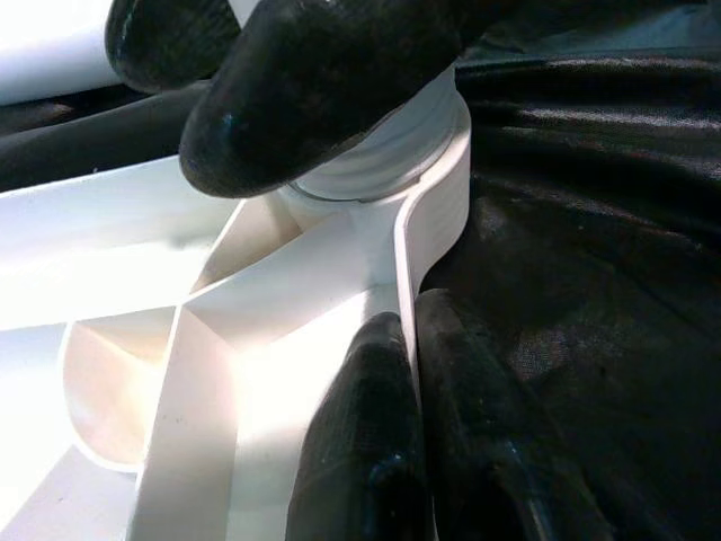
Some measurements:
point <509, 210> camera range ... 131 mm.
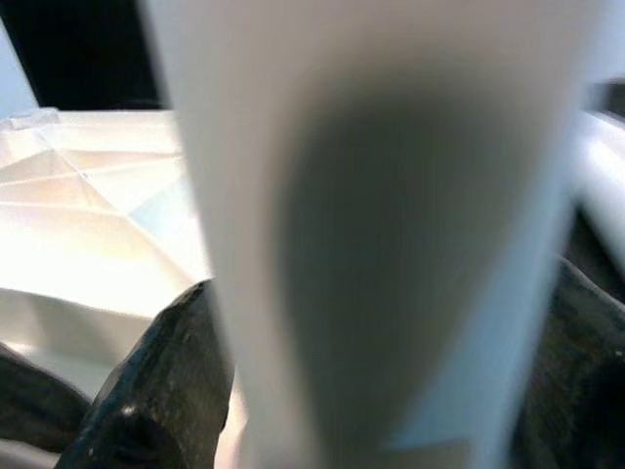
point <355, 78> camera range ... 75 mm.
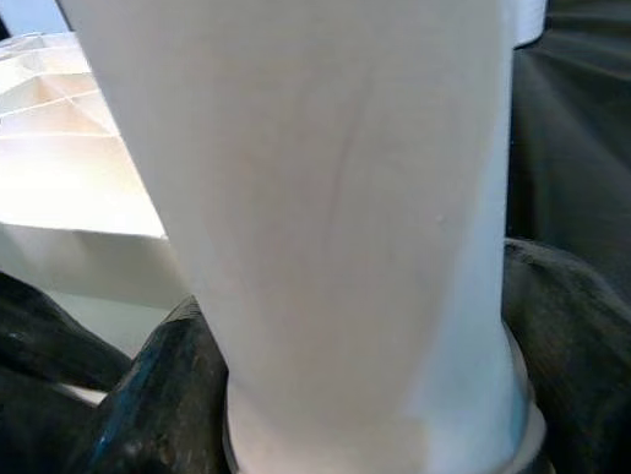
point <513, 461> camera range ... 63 mm.
